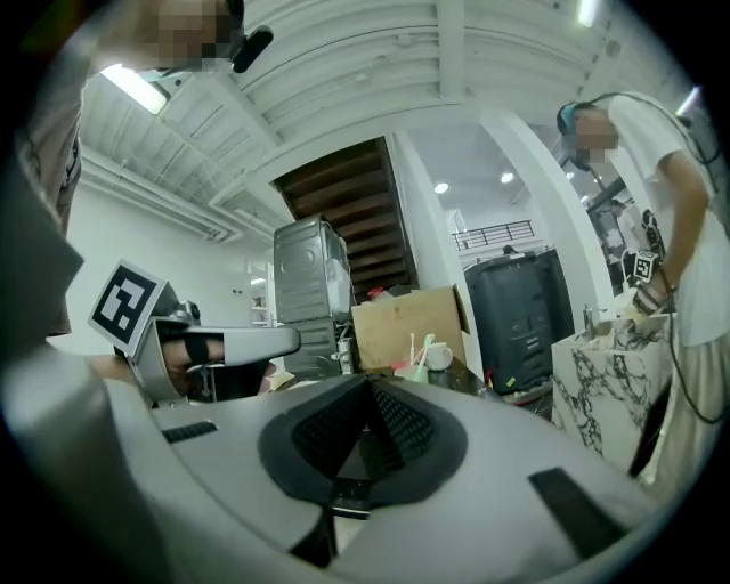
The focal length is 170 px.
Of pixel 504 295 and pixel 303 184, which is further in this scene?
pixel 303 184

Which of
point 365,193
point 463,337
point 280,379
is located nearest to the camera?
point 280,379

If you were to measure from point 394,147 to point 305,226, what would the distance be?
1.309m

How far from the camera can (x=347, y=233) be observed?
212.7 centimetres

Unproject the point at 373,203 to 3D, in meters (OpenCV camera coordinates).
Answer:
(0.078, -0.992, 1.863)

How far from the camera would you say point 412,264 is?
259.2 centimetres

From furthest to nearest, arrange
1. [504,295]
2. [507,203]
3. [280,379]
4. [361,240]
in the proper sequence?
[507,203] → [361,240] → [504,295] → [280,379]

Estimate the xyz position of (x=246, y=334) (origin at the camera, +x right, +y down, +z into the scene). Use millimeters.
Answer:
(-101, 38, 126)

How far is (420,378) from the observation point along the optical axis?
13.99 inches

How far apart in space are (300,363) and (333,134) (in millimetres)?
1859

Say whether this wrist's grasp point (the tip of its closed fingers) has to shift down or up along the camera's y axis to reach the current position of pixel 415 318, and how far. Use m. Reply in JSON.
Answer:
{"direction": "down", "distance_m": 0.084}

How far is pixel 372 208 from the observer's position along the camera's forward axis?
190.3cm

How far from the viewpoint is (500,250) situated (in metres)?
4.703

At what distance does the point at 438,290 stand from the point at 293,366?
1.107 meters

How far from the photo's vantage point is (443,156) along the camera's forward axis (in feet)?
11.377

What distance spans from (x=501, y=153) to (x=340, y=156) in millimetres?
4378

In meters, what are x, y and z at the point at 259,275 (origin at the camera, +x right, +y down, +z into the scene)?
(-1.925, -0.254, 2.800)

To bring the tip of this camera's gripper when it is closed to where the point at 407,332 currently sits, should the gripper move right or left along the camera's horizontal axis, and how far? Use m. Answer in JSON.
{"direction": "right", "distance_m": 0.200}

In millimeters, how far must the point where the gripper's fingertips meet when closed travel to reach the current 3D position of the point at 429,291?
742

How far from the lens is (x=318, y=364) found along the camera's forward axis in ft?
3.641

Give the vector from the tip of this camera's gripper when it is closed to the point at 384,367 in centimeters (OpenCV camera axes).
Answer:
(9.3, 31.8, 66.7)

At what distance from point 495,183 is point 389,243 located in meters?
4.729

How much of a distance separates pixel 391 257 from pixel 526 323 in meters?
1.792

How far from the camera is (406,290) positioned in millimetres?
1595

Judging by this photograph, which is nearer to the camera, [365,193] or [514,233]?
[365,193]

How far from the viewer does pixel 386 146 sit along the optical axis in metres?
1.548
